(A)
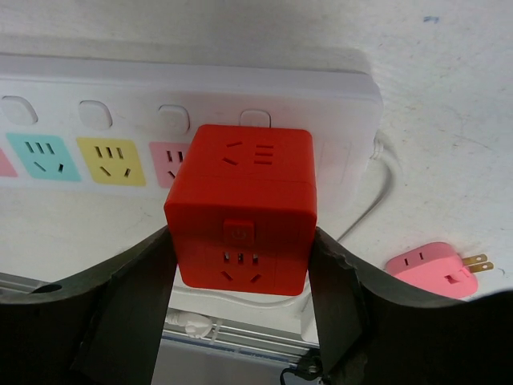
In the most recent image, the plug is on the right.
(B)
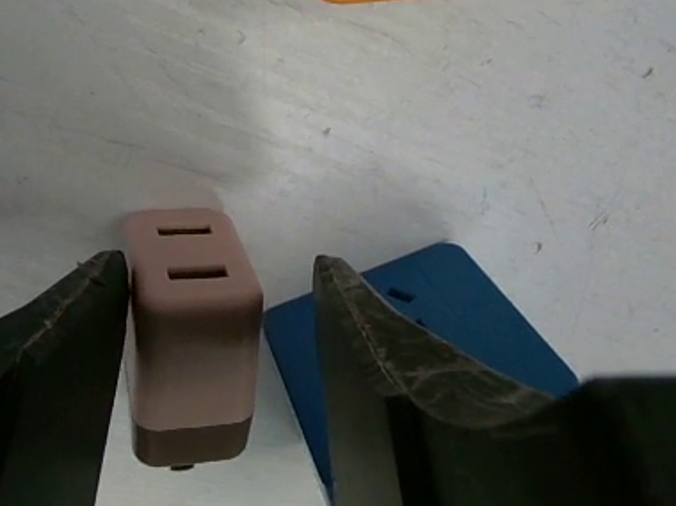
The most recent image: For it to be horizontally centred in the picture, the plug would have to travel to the right.
